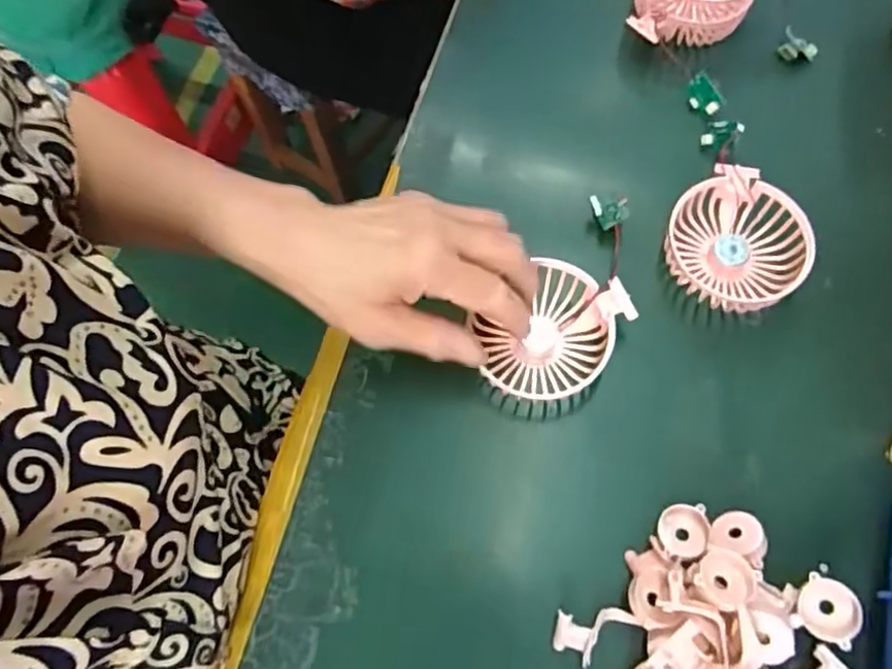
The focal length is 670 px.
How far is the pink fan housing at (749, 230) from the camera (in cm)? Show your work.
Endpoints: (664, 239), (815, 239)
Physical size ≈ 10.0 cm
Apparent size = 815 − 664 = 151 px
Distance = focal length × physical size ÷ apparent size = 670 × 10.0 ÷ 151 = 44.4 cm
